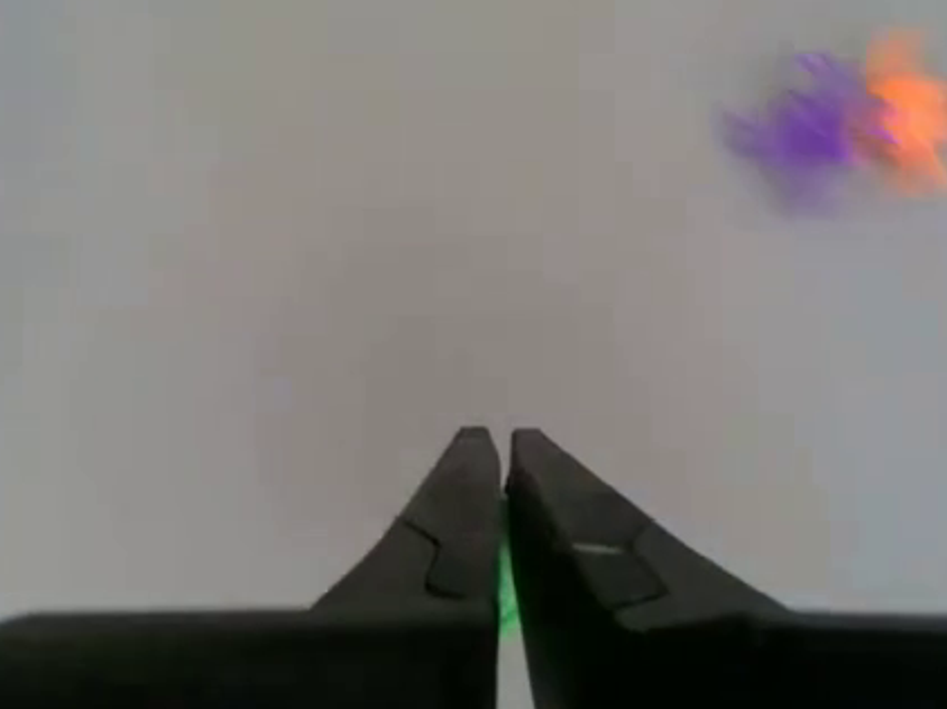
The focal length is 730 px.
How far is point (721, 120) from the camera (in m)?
0.157
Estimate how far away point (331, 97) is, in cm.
15.7
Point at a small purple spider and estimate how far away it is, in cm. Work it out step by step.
Pixel: (797, 137)
Endpoints: (764, 168), (857, 74)
Size in the image = sqrt((857 - 764)^2 + (168 - 74)^2) = 132 px
Actual size: about 2.8 cm
Depth = focal length * actual size / size in the image = 730 * 2.8 / 132 = 15.5 cm
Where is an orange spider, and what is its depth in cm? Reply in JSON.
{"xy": [936, 113], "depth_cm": 15.6}
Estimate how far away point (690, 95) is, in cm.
15.6
